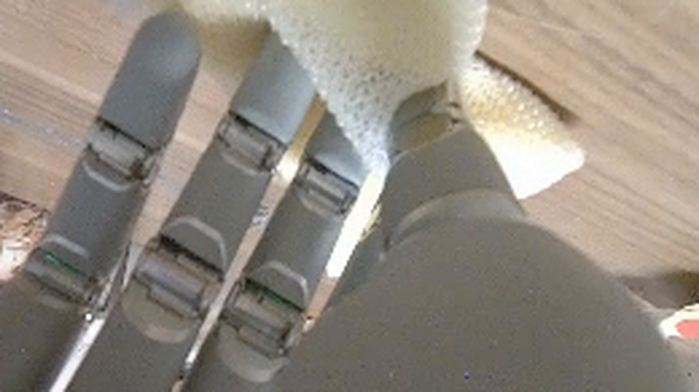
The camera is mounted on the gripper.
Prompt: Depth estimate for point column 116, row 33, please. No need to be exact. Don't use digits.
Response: One hundred eighty millimetres

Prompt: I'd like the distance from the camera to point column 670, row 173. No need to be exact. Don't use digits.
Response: One hundred seventy-eight millimetres

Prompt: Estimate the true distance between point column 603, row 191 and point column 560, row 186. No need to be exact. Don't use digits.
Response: Twelve millimetres

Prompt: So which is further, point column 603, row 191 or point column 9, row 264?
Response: Point column 9, row 264

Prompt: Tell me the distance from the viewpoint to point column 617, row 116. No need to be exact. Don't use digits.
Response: One hundred sixty millimetres

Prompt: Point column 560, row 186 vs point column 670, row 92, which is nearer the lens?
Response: Point column 670, row 92

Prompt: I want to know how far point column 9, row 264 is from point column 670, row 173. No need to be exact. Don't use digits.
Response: Five hundred six millimetres

